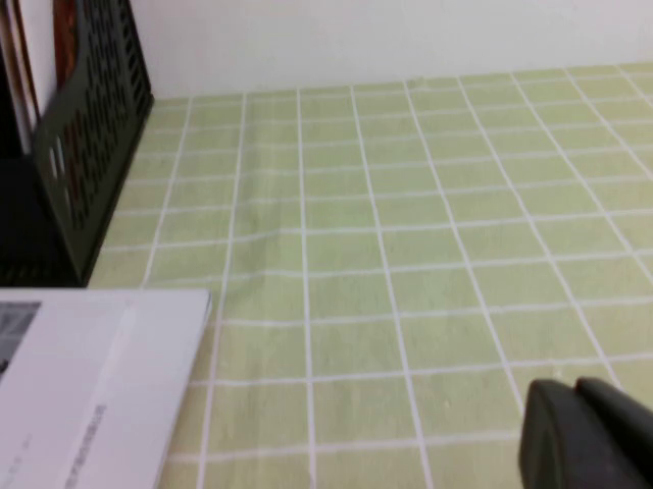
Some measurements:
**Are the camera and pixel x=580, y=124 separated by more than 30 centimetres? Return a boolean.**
true

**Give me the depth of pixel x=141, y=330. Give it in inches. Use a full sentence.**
Pixel x=141, y=330 sits 12.1 inches from the camera.

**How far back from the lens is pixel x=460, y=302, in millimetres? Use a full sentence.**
The z-distance from the camera to pixel x=460, y=302 is 354 millimetres.

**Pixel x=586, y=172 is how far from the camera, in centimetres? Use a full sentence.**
The z-distance from the camera to pixel x=586, y=172 is 45.1 centimetres.

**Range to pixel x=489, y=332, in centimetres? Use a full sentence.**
Measured from the camera, pixel x=489, y=332 is 33.5 centimetres away.

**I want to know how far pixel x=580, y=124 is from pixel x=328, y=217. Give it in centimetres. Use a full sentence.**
From pixel x=580, y=124 to pixel x=328, y=217 it is 23.7 centimetres.

